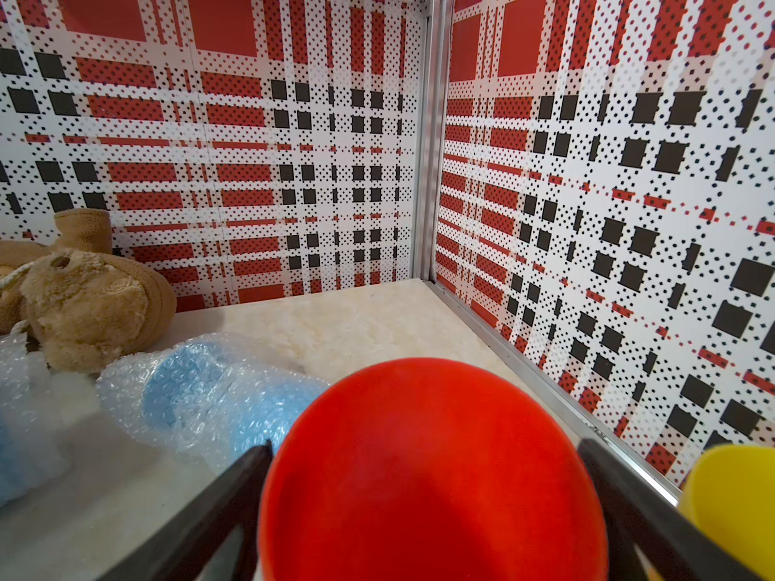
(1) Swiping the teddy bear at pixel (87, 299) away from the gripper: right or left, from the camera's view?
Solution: left
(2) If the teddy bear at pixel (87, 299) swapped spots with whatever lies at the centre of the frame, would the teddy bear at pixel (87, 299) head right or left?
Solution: right
